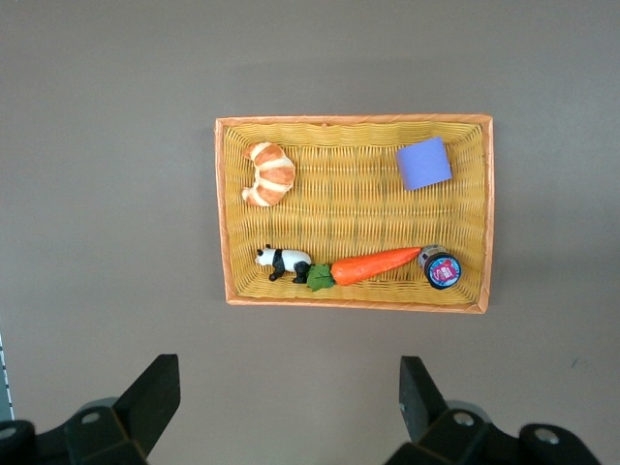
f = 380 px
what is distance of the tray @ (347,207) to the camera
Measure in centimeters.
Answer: 60.7 centimeters
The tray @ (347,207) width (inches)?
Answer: 11.0 inches
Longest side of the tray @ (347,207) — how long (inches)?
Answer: 15.7 inches
